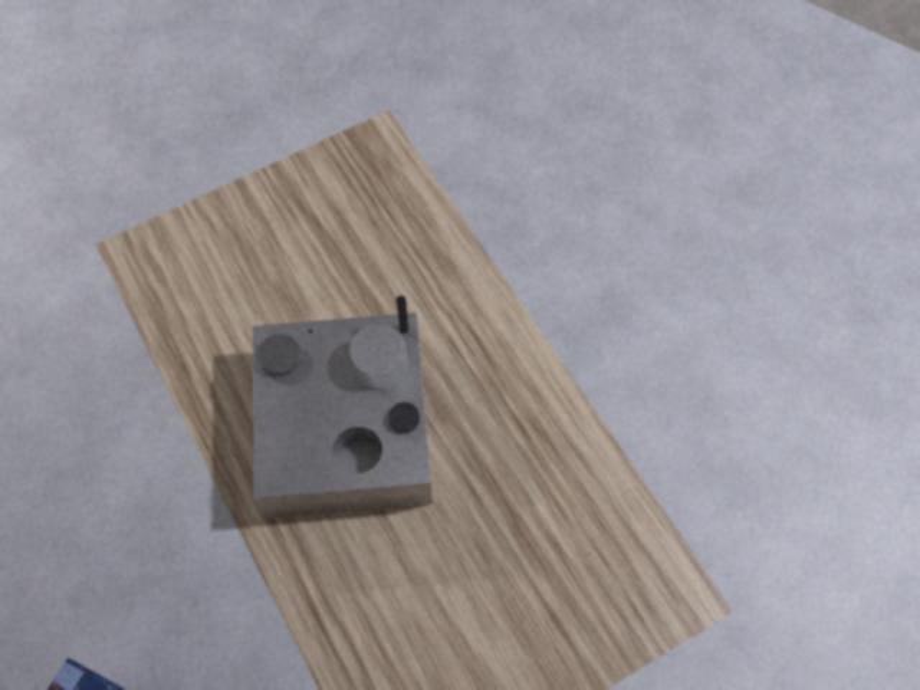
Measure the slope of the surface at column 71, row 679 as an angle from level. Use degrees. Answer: 0
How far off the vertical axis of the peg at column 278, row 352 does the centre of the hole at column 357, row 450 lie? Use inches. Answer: 4.7
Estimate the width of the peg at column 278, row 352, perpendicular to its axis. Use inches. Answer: 1.6
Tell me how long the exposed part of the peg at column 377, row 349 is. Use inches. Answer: 1.2
